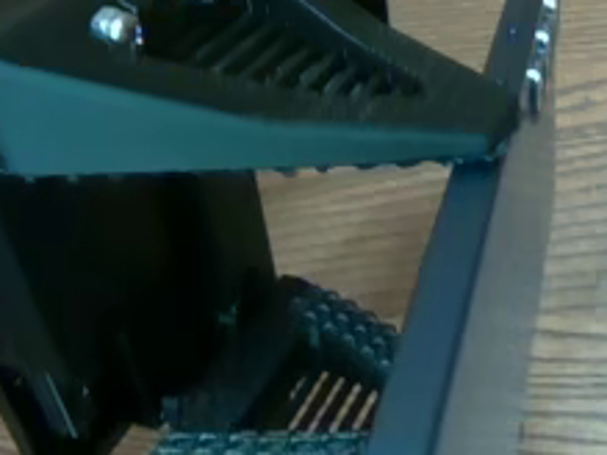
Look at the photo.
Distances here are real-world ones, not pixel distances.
Q: how far is it point (40, 90) to point (159, 242)
Answer in a sentence.
A: The straight-line distance between point (40, 90) and point (159, 242) is 6.4 centimeters.
Q: Identify whichever of point (491, 312) and point (159, 242) lies farther from the camera. Answer in a sentence.
A: Of point (491, 312) and point (159, 242), the more remote from the camera is point (159, 242).
Q: Check which of point (442, 387) and point (40, 90) is farther from the camera. Answer in a sentence.
A: Between point (442, 387) and point (40, 90), the more distant from the lens is point (40, 90).
Q: Estimate the distance from the camera to point (314, 137). Answer in a sentence.
A: The range from the camera to point (314, 137) is 13.9 centimeters.
Q: what is distance of point (203, 411) to the camera
Answer in a sentence.
A: From the lens, point (203, 411) is about 20.7 centimeters away.
